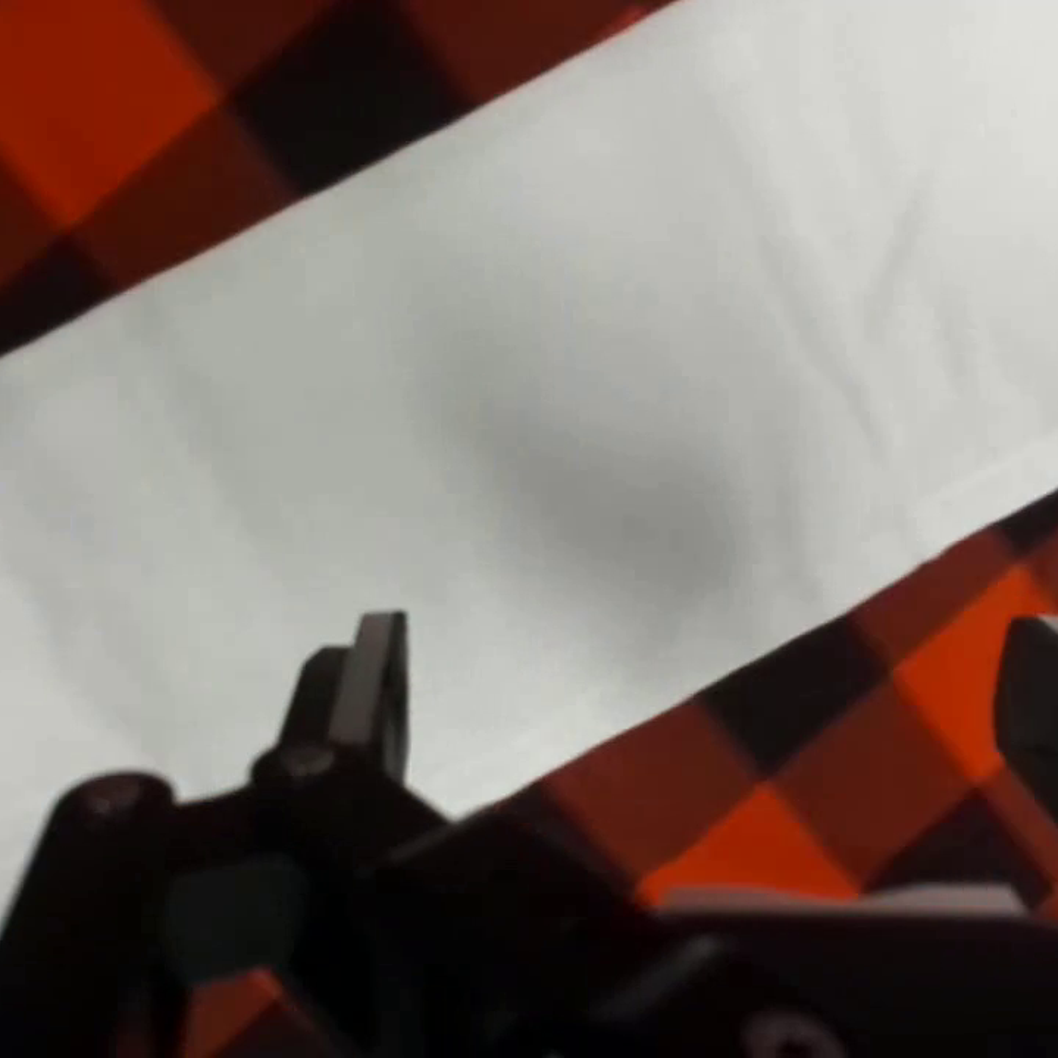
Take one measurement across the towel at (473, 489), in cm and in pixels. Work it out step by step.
Physical span: about 14.1 cm
Opposite edges: (322, 192), (602, 741)
Span in the image = sqrt((602 - 322)^2 + (741 - 192)^2) = 616 px
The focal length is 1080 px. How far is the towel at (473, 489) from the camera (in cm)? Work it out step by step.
Depth = focal length * physical span / span in the image = 1080 * 14.1 / 616 = 24.7 cm
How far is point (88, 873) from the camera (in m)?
0.10
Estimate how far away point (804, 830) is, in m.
0.27
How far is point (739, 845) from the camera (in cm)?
27.1
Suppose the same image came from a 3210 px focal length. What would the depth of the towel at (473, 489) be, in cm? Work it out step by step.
Depth = focal length * physical span / span in the image = 3210 * 14.1 / 616 = 73.5 cm
